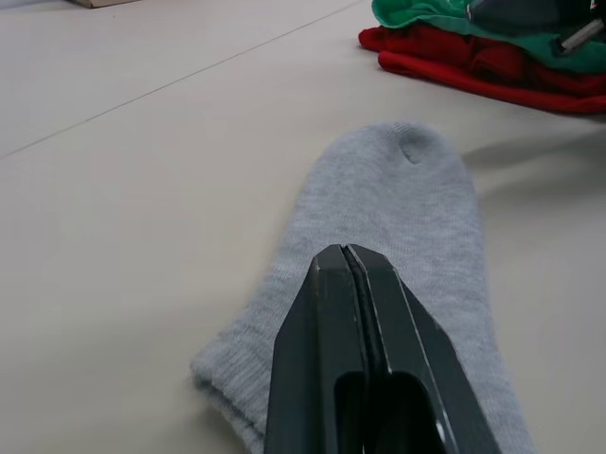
The range from the camera to the grey socks near (398, 227) is 14.4 centimetres.
The 3D distance between pixel (435, 217) and the grey socks near (398, 227) comes to 1.8 centimetres.
The range offset of pixel (573, 28) beyond pixel (232, 393) is 9.1 centimetres.
The real-world distance between pixel (530, 209) and pixel (232, 393) is approximately 17.2 centimetres.
The segment joining pixel (573, 28) and pixel (575, 21) has a length of 0.3 centimetres.
